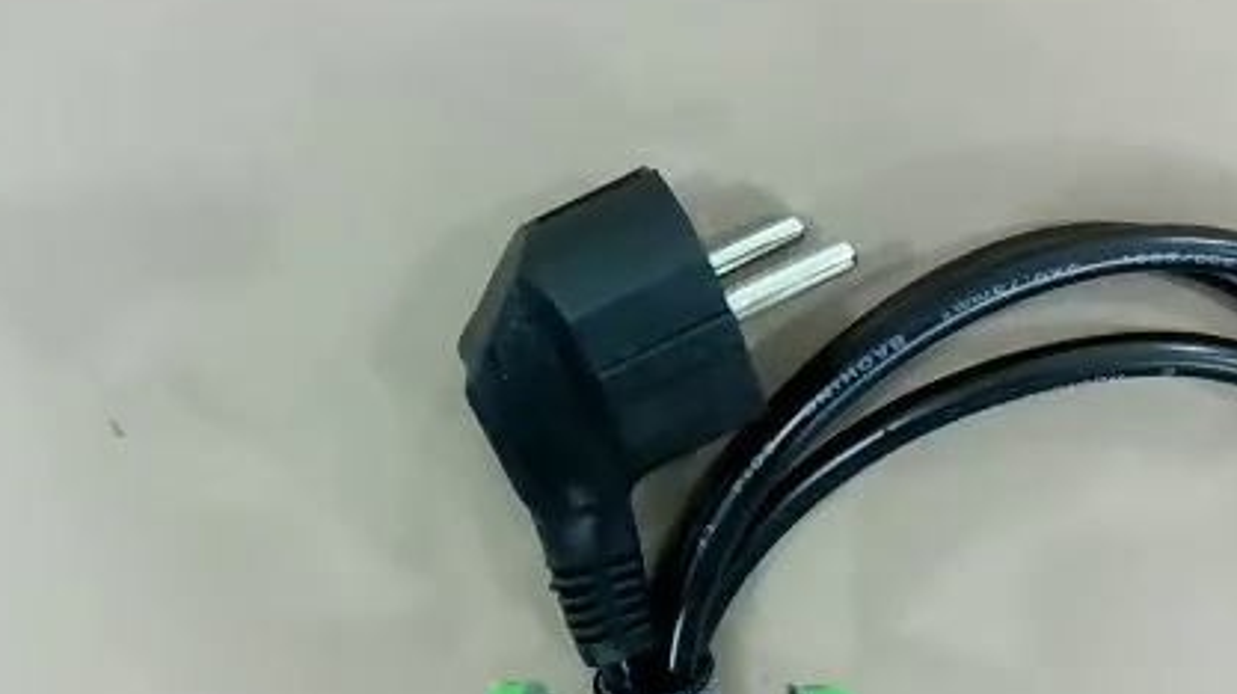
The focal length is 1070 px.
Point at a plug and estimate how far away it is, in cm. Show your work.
Location: (603, 342)
Edges: (470, 324), (701, 445)
Apparent size = √((701 − 470)² + (445 − 324)²) = 261 px
True size ≈ 3.3 cm
Depth = focal length × true size / apparent size = 1070 × 3.3 / 261 = 13.5 cm
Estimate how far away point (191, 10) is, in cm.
15.3
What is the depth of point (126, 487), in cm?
18.2
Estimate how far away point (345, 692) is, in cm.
18.9
